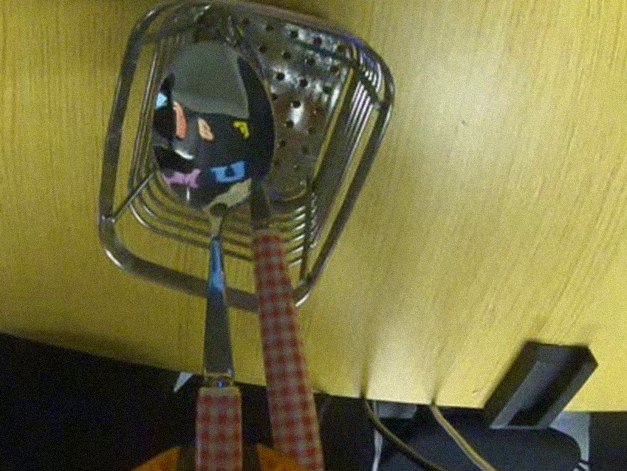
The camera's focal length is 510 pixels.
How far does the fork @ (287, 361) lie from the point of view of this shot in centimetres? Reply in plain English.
Around 14.2cm.
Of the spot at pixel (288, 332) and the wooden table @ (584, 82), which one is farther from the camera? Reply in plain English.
The wooden table @ (584, 82) is further.
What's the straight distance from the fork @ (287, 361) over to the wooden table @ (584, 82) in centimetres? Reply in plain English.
20.2cm or so.
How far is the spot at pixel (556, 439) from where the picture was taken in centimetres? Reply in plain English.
Around 70.1cm.
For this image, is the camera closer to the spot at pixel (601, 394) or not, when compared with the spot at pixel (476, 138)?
no
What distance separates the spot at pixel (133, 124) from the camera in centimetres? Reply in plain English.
I'd estimate 23.5cm.
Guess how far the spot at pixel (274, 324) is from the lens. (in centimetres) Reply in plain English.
14.4cm or so.
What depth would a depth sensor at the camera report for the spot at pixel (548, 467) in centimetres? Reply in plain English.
About 70.2cm.
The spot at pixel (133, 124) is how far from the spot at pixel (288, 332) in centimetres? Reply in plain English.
I'd say 15.5cm.
